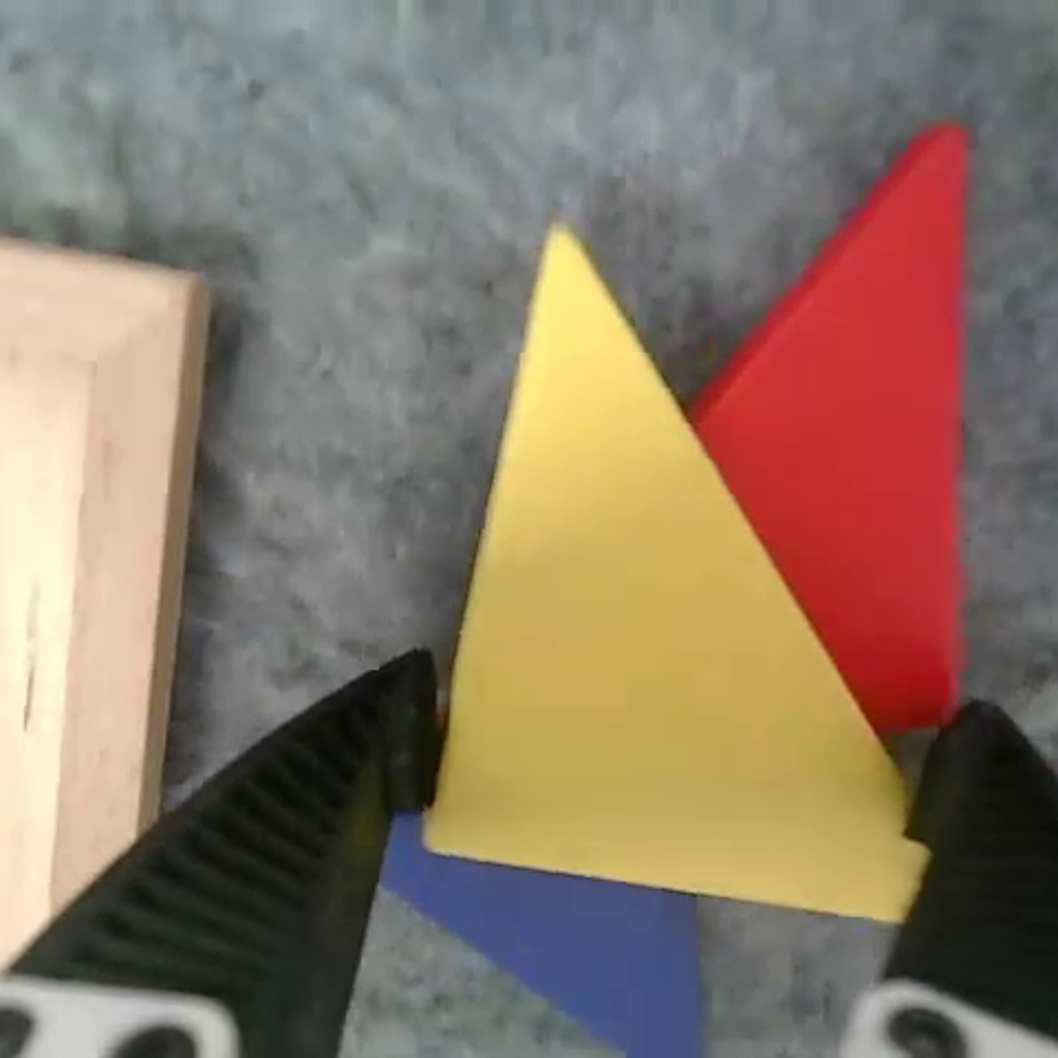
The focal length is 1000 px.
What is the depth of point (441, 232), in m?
0.11
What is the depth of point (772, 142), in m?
0.11
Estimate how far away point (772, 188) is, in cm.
11.2
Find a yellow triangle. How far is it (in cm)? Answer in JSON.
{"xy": [657, 728], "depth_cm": 11.0}
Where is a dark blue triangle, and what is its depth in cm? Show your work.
Position in the image: (609, 948)
Edges: (410, 903), (702, 988)
Span in pixels = √((702 − 410)² + (988 − 903)²) = 304 px
True span ≈ 4.1 cm
Distance from the camera = focal length × true span / span in pixels = 1000 × 4.1 / 304 = 13.5 cm
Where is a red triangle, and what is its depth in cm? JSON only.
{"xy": [829, 419], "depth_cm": 10.9}
